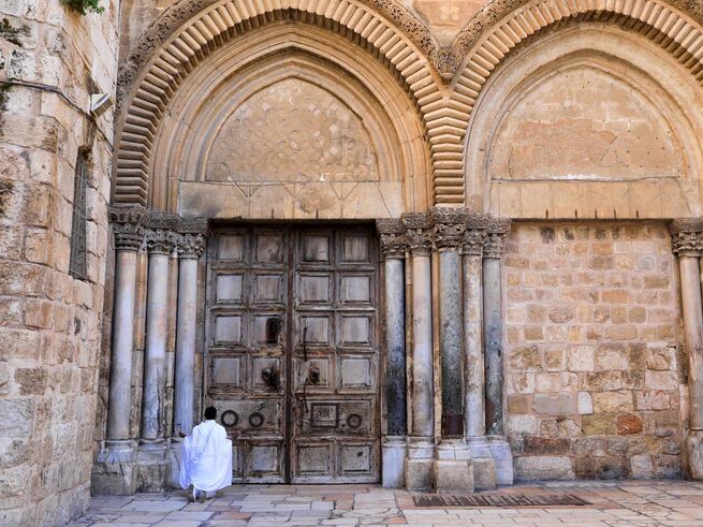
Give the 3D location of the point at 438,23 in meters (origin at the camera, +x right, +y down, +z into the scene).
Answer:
(1.02, -2.82, 8.87)

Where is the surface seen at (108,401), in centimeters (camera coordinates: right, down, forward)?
(-262, 149, 829)

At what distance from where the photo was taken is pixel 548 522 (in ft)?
21.3

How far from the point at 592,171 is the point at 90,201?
228 inches

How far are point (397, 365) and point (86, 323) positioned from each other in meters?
3.49

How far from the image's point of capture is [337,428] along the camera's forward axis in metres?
8.94

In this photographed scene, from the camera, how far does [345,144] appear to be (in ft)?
30.4

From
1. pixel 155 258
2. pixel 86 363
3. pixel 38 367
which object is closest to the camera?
pixel 38 367

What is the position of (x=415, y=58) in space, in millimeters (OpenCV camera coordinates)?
(745, -2371, 8766)

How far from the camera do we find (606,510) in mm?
7001

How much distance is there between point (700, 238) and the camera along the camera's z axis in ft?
29.6

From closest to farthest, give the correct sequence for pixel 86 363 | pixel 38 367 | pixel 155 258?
1. pixel 38 367
2. pixel 86 363
3. pixel 155 258

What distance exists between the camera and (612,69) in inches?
370

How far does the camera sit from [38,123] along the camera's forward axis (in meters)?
5.89

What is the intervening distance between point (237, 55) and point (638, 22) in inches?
190

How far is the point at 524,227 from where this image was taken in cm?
917

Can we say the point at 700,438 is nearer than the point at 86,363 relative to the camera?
No

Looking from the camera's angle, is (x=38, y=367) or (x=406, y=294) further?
(x=406, y=294)

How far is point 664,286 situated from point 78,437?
6.76 m

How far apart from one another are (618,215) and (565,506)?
3.60 m

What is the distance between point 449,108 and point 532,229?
179 centimetres

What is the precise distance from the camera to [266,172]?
9154 millimetres

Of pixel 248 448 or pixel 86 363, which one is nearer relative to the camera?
pixel 86 363
